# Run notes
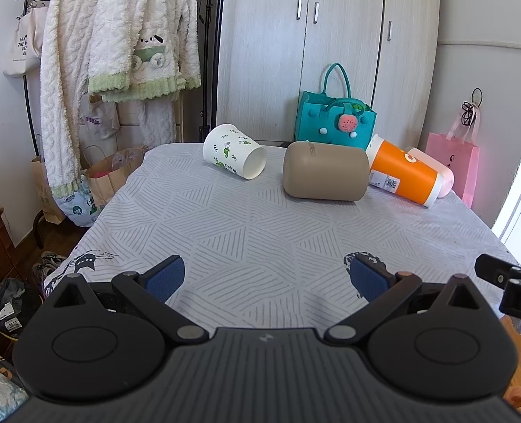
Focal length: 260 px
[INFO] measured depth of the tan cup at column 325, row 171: 30.8 cm
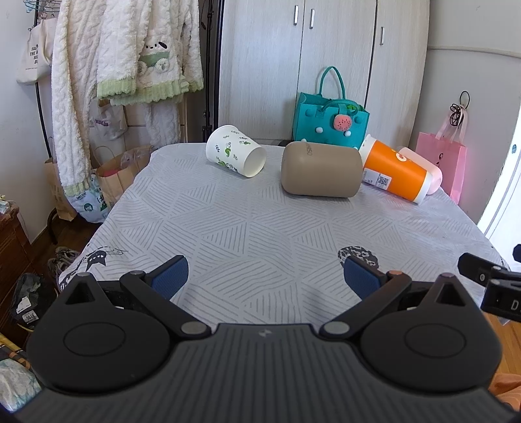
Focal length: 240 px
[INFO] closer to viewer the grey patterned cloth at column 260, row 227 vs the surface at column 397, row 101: The grey patterned cloth at column 260, row 227
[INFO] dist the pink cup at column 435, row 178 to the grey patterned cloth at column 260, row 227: 34.7 cm
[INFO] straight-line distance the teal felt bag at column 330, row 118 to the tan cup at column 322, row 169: 65.5 cm
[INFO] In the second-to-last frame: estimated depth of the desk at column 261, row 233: 27.8 cm
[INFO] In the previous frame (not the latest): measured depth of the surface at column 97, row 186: 87.1 cm
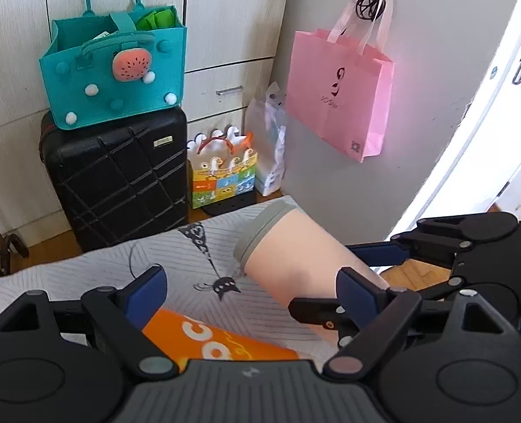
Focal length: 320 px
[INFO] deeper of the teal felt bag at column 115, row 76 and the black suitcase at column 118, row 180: The black suitcase
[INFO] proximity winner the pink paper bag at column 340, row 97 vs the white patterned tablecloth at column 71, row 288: The white patterned tablecloth
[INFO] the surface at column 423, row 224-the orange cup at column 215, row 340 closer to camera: The orange cup at column 215, row 340
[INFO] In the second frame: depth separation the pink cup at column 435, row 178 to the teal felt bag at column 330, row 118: 50.2 cm
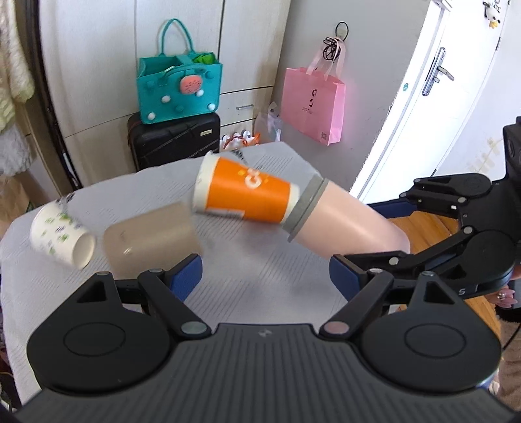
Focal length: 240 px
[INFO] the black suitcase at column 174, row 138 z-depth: 81.1 cm
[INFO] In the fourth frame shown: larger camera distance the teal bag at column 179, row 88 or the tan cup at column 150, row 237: The teal bag
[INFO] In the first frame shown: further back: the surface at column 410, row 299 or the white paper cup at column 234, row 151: The white paper cup at column 234, row 151
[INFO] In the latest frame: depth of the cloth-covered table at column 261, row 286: 29.0 cm
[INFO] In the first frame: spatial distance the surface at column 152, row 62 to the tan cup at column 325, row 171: 62.4 cm
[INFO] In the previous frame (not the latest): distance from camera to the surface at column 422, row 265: 121.2 cm
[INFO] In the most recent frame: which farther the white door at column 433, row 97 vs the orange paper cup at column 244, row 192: The white door
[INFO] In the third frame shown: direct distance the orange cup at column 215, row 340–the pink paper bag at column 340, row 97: 70.9 cm
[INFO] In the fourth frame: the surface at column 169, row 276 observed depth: 10.4 cm
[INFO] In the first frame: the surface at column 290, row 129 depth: 108.3 cm
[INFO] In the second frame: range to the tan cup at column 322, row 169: 31.0 cm
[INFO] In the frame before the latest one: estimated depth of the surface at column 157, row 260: 27.7 cm
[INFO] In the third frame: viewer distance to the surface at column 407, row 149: 71.1 cm
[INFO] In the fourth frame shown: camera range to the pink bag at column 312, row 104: 92.5 cm
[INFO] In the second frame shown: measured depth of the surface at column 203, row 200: 32.0 cm
